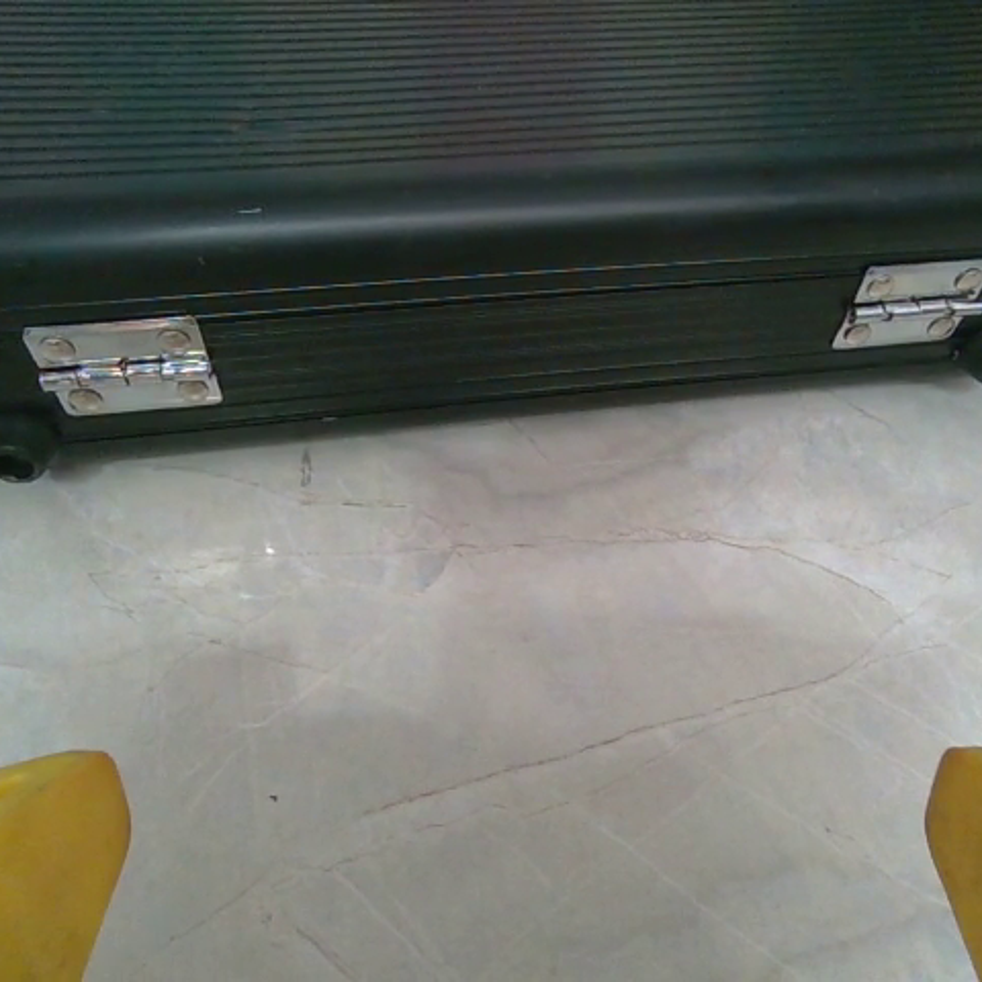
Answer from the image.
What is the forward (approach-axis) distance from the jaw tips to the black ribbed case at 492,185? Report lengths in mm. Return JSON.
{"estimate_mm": 96}
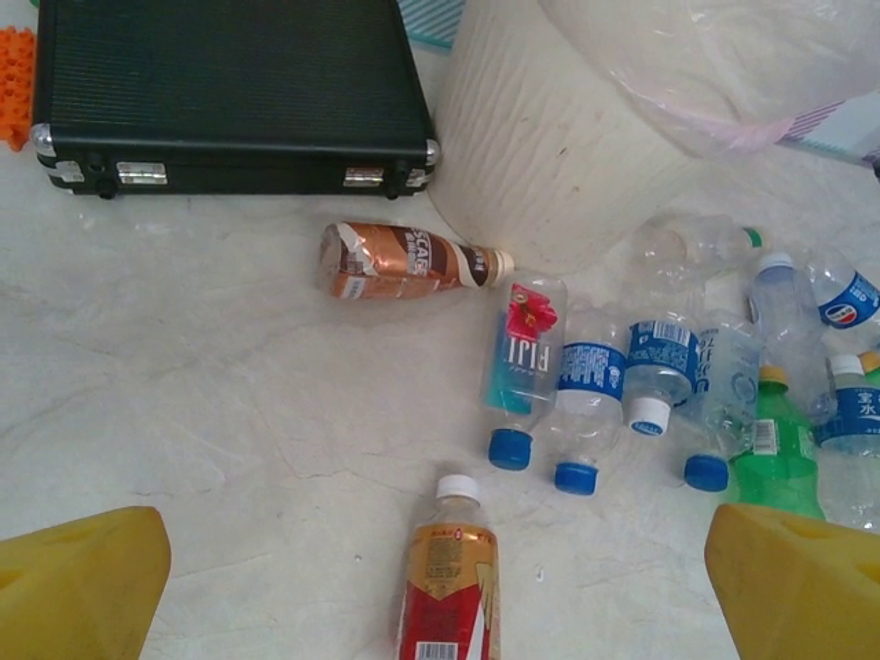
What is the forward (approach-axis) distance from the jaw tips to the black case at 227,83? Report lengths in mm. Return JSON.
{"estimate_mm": 399}
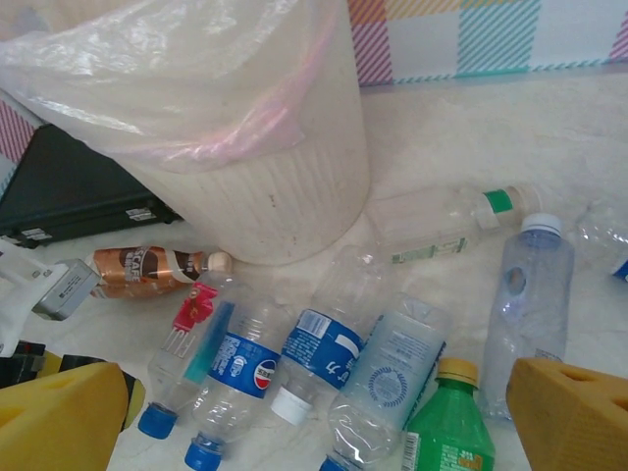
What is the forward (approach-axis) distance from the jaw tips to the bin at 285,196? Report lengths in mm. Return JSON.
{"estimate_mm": 243}
